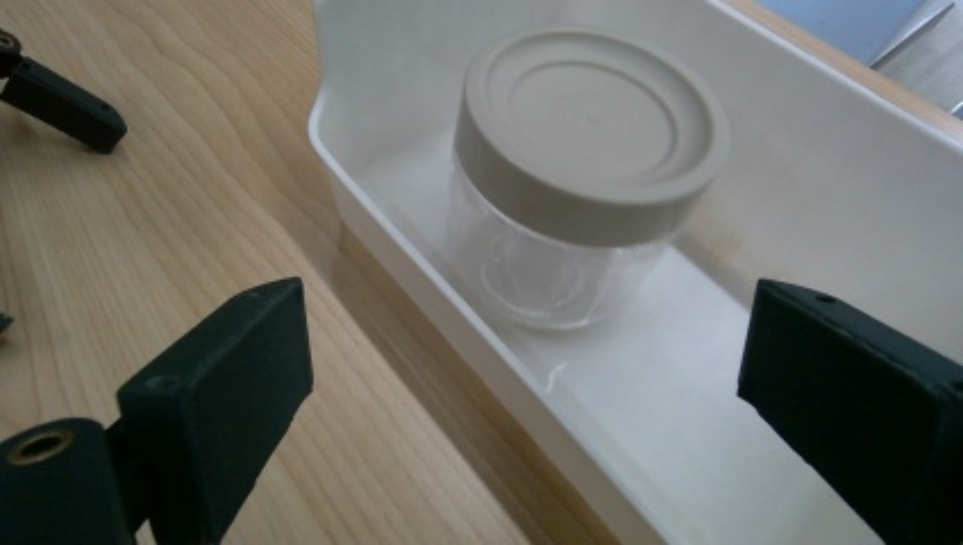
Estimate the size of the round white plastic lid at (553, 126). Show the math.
True size ≈ 7.1 cm
Edges: (463, 97), (709, 178)
Apparent size = √((709 - 463)² + (178 - 97)²) = 259 px
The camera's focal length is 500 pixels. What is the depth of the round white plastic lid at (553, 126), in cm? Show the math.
Distance = focal length × true size / apparent size = 500 × 7.1 / 259 = 13.7 cm
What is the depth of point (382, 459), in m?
0.169
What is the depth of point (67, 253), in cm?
19.7
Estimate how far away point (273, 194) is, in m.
0.226
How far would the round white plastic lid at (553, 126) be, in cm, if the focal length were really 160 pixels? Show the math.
Distance = focal length × true size / apparent size = 160 × 7.1 / 259 = 4.4 cm
